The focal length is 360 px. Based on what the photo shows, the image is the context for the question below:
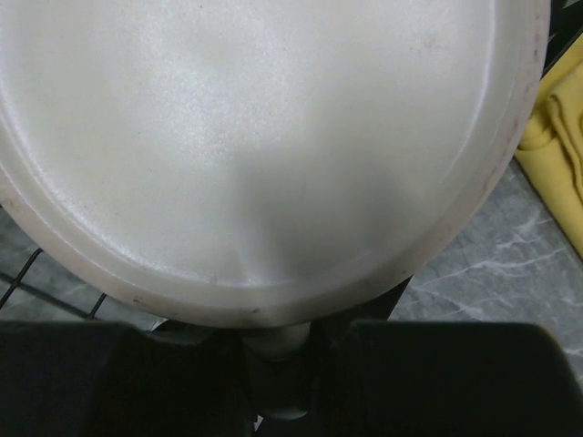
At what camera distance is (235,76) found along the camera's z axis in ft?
0.207

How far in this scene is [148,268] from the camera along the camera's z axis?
2.50 inches

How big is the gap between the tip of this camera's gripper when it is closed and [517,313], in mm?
192

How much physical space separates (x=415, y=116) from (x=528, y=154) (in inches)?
8.11

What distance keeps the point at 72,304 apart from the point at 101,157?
148 mm

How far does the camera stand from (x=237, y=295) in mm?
64

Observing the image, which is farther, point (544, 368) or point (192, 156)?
point (192, 156)

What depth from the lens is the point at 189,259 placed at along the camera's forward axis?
0.209 ft

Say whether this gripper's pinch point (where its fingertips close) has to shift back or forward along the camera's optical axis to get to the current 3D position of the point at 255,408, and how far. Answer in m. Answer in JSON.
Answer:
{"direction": "back", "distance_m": 0.065}

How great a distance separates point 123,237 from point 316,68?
1.79 inches

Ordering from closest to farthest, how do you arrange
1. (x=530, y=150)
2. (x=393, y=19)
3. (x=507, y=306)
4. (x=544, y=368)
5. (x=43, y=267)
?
(x=544, y=368)
(x=393, y=19)
(x=43, y=267)
(x=530, y=150)
(x=507, y=306)

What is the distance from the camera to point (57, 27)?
62 millimetres

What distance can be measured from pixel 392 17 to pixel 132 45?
4.6 cm

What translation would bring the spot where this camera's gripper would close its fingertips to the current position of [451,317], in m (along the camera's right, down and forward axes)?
(0.107, 0.048, 0.086)

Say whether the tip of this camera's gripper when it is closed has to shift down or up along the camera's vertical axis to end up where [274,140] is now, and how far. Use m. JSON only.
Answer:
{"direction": "up", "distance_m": 0.032}

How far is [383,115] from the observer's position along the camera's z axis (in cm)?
6.3

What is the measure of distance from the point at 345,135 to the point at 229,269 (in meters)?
0.032

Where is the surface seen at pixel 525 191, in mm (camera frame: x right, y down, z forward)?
(155, -17, 242)

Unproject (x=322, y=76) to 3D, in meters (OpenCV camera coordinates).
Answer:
(0.004, -0.025, 0.063)

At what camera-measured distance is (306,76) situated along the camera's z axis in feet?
0.206

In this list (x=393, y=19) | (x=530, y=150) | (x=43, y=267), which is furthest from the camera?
(x=530, y=150)

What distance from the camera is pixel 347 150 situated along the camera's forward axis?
63mm

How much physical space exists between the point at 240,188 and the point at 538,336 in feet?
0.155

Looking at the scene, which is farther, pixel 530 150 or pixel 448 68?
pixel 530 150

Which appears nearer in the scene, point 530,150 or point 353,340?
point 353,340

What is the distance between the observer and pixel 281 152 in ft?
0.207

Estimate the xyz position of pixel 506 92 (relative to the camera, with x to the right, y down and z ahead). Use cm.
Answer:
(3.7, -2.2, 6.3)
